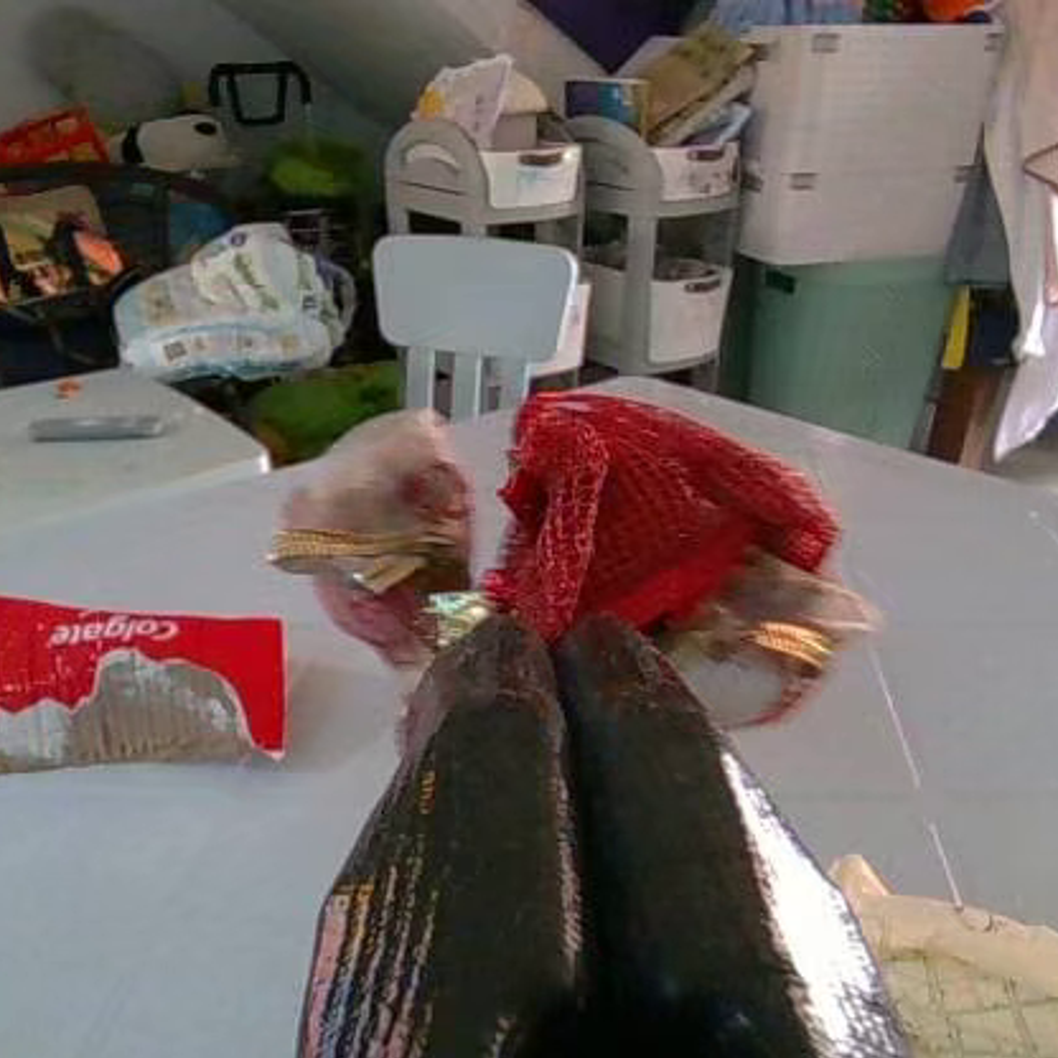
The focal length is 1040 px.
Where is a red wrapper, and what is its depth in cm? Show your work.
Location: (57, 685)
Edges: (118, 611), (118, 761)
Size in pixels = 761 − 611 = 150 px
True size ≈ 5.0 cm
Distance from the camera = focal length × true size / size in pixels = 1040 × 5.0 / 150 = 34.7 cm
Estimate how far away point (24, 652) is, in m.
0.350
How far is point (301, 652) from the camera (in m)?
0.412
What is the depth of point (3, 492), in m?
1.177
